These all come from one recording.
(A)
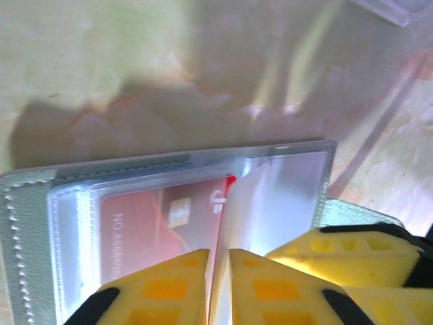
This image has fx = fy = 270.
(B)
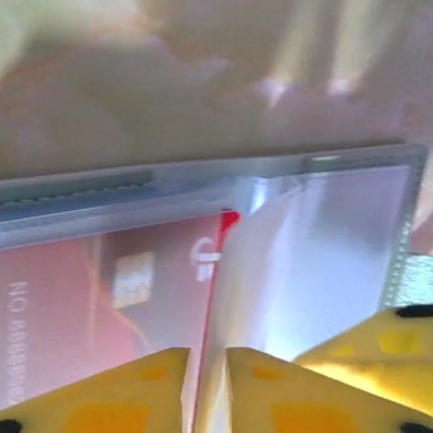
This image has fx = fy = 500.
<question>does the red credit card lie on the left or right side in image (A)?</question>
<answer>left</answer>
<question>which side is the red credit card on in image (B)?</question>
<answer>left</answer>
